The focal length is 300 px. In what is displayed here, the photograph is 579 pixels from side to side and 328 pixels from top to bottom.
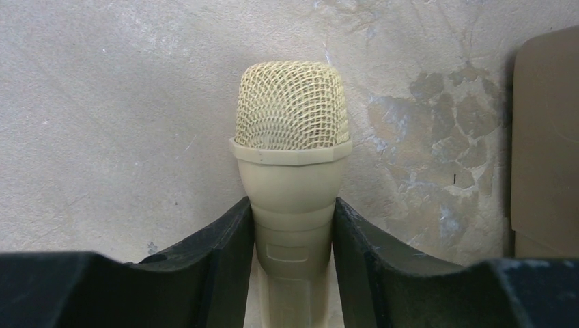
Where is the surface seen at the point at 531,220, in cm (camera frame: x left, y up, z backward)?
(-13.1, -2.9, -16.2)

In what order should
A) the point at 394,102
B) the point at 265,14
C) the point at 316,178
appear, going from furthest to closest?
the point at 394,102 > the point at 265,14 > the point at 316,178

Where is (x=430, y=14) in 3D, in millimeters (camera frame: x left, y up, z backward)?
(-68, 77, -148)

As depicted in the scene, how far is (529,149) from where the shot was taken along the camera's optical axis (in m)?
0.153

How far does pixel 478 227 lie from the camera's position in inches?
7.26

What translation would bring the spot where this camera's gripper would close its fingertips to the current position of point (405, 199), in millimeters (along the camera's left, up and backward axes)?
(-65, 8, -21)

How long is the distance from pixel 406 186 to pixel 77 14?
0.176 m

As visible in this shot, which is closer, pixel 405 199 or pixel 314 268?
pixel 314 268

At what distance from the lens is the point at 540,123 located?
0.472 ft

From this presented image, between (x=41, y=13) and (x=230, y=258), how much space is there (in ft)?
0.410

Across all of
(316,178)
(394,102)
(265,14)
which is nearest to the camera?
(316,178)

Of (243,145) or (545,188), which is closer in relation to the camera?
(243,145)

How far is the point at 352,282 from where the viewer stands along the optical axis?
0.097m

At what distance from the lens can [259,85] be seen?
109 millimetres

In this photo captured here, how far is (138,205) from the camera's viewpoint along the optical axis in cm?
14.2

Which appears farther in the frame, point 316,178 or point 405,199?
point 405,199

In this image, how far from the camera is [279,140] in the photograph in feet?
0.348

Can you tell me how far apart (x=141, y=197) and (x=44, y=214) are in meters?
0.043

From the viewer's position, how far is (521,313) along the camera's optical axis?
0.102ft

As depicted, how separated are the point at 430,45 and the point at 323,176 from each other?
9.7cm

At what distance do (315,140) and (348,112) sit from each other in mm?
53

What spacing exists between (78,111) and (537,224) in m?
0.235

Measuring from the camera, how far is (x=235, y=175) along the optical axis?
0.147 m

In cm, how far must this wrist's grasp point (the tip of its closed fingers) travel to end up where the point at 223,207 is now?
3.5

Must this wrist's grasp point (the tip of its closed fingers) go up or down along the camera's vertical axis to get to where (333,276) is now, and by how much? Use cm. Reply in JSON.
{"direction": "down", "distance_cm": 3.6}

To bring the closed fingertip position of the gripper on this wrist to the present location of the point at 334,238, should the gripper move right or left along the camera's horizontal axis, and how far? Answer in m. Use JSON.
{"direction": "right", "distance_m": 0.020}

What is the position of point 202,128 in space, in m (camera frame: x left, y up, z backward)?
(0.044, 0.018, -0.140)
